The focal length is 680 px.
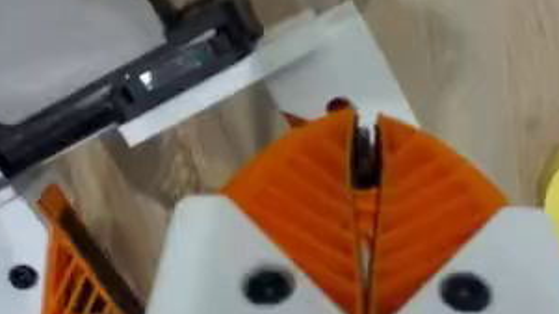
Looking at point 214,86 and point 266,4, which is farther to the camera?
point 266,4

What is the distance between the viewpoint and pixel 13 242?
25.1 cm

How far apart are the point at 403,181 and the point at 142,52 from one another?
9.3 cm

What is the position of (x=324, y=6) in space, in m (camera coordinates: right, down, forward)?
(0.026, -0.089, 0.394)

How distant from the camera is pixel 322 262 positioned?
14.8cm

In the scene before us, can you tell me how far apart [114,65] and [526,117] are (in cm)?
28.5

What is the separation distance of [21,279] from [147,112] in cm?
8.9

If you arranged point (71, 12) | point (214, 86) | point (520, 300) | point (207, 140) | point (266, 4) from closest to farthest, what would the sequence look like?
1. point (520, 300)
2. point (71, 12)
3. point (214, 86)
4. point (266, 4)
5. point (207, 140)

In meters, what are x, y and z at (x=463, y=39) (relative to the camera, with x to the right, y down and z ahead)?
(0.110, -0.070, 0.396)

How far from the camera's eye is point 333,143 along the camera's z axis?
0.586ft

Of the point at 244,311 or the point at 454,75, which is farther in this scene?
the point at 454,75

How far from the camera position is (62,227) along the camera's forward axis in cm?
25.9

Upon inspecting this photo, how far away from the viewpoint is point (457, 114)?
0.412 m

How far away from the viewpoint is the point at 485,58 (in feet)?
1.308

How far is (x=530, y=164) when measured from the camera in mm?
420

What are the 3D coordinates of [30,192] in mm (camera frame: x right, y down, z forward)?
(-88, 12, 253)

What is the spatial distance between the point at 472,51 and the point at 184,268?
29.8 cm

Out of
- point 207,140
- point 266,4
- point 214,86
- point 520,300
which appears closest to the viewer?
point 520,300

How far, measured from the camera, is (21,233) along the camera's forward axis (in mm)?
250

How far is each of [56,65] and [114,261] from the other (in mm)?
285

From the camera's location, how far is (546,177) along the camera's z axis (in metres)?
0.414

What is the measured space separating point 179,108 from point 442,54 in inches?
8.95

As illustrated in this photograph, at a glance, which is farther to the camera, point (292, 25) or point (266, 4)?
point (266, 4)
